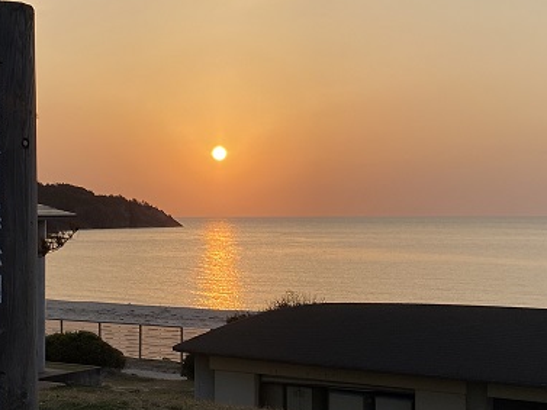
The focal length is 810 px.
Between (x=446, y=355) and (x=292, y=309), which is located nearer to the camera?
(x=446, y=355)

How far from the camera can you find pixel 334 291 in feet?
260

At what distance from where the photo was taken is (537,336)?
19153mm

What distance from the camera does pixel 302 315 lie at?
22150 millimetres

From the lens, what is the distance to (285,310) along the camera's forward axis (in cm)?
2294

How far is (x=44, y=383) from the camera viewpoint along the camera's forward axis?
2288cm

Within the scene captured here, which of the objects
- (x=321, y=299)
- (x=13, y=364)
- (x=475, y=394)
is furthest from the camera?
(x=321, y=299)

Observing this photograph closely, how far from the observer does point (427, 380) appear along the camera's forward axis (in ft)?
58.3

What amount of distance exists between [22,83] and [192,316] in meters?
51.4

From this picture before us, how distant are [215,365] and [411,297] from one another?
56.4 metres

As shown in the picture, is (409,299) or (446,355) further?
(409,299)

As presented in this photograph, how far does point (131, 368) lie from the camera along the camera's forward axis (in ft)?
100

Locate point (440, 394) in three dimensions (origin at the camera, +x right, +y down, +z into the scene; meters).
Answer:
(3.60, 4.12, 17.81)

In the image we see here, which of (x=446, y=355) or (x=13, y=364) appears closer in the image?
(x=13, y=364)

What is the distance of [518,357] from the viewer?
58.6ft

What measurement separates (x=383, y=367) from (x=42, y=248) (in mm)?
7850

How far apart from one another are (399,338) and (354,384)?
1.75m

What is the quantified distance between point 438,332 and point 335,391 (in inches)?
116

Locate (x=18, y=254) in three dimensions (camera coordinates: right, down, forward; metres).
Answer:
(-1.66, 0.32, 5.18)

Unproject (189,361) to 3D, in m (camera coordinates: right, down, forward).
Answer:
(-2.88, 5.35, 27.50)

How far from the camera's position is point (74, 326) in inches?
1863

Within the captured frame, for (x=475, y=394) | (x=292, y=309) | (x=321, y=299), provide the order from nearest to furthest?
1. (x=475, y=394)
2. (x=292, y=309)
3. (x=321, y=299)

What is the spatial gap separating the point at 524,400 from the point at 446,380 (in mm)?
1600
